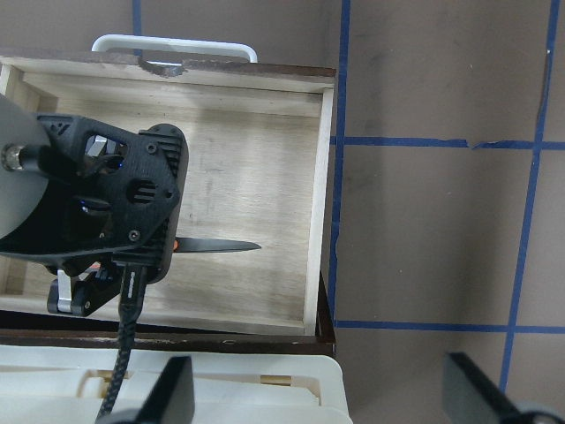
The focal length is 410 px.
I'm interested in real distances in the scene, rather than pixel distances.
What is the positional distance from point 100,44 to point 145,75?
64mm

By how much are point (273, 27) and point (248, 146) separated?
0.155 meters

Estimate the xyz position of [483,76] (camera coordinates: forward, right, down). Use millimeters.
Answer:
(481, 231, -157)

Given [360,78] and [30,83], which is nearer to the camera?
[30,83]

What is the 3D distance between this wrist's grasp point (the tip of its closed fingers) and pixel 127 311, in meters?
0.105

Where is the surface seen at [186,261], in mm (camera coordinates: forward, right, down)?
(412, -102, 53)

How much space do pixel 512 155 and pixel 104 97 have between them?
0.475 m

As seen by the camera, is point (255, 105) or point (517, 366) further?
point (517, 366)

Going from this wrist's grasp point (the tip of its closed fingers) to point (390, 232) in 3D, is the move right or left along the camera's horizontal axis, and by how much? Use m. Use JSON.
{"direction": "right", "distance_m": 0.120}

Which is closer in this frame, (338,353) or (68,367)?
(68,367)

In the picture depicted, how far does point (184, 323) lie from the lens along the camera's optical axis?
0.354 metres

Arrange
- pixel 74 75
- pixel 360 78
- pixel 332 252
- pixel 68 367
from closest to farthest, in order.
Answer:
pixel 68 367 < pixel 74 75 < pixel 360 78 < pixel 332 252

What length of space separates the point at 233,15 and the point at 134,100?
0.509ft

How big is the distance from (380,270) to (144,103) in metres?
0.346

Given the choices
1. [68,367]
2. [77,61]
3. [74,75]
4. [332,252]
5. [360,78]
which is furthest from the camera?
[332,252]

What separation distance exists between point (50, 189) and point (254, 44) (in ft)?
1.119

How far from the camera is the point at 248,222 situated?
0.417 m

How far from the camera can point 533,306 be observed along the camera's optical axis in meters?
0.532

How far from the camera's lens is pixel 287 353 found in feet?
1.061

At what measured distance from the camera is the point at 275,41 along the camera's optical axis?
47.9cm

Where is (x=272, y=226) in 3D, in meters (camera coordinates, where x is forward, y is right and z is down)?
(0.417, -0.016, 0.018)

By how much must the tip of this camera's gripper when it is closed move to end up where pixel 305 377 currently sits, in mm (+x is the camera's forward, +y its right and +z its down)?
(138, 2, 62)

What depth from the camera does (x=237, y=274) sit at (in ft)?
1.346

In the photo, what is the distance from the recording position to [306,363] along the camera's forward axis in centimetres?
31.1

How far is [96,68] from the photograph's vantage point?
0.384 m

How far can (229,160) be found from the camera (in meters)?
0.427

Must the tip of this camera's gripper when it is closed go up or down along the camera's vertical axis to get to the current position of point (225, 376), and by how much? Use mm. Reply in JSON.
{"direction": "down", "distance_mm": 61}
